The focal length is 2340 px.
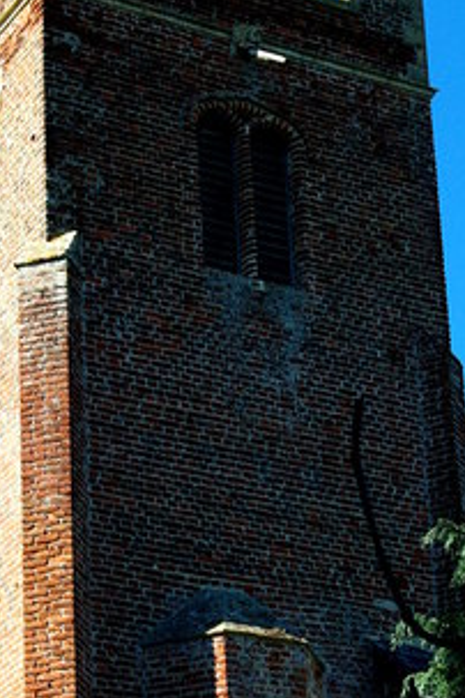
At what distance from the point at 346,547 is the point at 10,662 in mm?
3797

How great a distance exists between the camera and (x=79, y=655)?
2038 cm

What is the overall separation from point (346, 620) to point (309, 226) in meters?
4.33

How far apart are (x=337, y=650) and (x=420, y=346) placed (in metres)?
3.85

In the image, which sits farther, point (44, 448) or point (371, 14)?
point (371, 14)

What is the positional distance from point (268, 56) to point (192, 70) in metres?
0.99

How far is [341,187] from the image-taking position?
81.4ft

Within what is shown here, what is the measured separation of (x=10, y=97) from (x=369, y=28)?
4.44 metres

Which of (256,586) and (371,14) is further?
(371,14)

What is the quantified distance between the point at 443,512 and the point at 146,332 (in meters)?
3.60

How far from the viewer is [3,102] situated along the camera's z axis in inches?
942

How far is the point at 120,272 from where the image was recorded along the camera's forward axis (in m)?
22.7

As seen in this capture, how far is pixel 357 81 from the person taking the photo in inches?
1004

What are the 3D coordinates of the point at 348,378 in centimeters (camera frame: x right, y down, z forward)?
(117, 30, 2367)

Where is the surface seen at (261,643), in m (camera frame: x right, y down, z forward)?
(0.26, 2.63, 20.78)

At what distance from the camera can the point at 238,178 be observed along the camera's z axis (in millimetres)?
24175

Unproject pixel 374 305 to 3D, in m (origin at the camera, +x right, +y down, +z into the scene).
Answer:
(1.47, -0.45, 24.32)

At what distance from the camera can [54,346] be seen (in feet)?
71.1

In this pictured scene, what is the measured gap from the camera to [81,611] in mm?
20655

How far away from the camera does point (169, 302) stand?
74.9 ft
